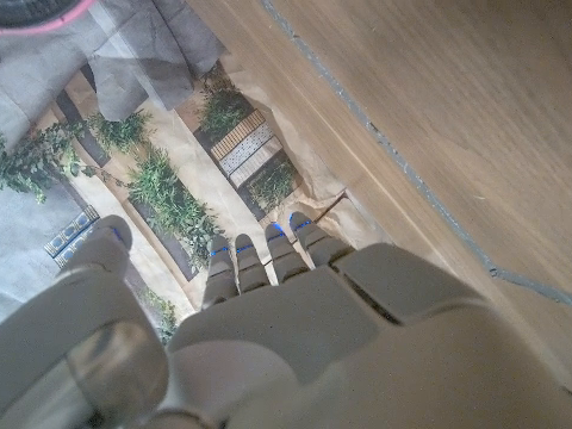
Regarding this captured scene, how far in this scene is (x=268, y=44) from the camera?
1.116 ft

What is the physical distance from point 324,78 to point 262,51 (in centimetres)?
13.9

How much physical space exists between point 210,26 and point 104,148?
300 millimetres

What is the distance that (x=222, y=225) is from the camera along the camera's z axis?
0.537m

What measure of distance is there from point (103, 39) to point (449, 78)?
2.100 ft

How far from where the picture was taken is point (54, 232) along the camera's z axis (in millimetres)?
505

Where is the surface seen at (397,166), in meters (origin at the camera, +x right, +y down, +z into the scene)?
(0.114, -0.046, 0.302)

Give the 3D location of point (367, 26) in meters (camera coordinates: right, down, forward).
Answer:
(0.052, -0.113, 0.187)

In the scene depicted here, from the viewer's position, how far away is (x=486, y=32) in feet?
0.438

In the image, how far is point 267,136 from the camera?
53.7 centimetres

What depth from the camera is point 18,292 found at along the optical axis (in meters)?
0.513

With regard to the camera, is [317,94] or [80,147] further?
[80,147]

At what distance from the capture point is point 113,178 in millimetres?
503

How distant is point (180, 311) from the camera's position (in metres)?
0.535

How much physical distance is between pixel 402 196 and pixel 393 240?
21.9cm

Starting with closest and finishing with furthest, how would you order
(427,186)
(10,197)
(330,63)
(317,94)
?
(330,63)
(427,186)
(317,94)
(10,197)

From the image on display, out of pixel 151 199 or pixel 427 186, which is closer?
pixel 427 186

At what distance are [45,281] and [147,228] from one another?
0.850ft

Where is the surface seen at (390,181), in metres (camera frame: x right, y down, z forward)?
(0.124, -0.036, 0.349)

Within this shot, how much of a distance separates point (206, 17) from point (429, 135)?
44.3cm

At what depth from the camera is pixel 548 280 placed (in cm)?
23.8

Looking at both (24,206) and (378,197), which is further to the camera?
(24,206)

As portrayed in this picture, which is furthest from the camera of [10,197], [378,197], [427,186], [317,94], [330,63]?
[10,197]
